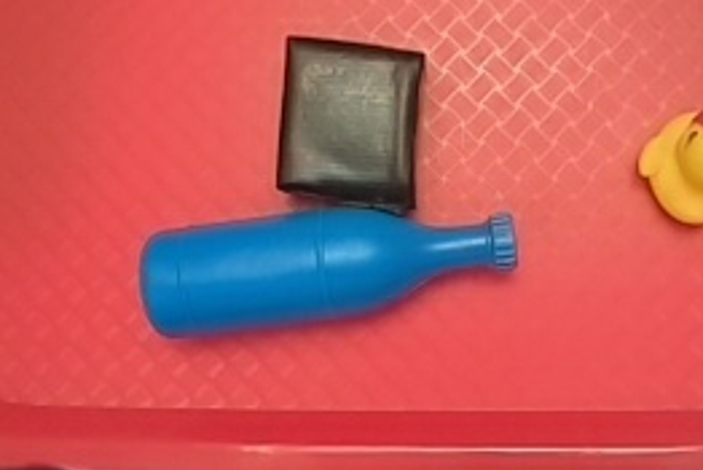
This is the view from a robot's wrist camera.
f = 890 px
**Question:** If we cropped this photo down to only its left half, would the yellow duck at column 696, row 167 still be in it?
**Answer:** no

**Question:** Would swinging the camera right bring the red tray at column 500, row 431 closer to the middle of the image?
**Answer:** yes

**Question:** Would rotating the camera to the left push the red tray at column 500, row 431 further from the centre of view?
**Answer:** yes

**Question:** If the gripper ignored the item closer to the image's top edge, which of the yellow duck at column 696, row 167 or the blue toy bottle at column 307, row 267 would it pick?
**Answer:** the blue toy bottle

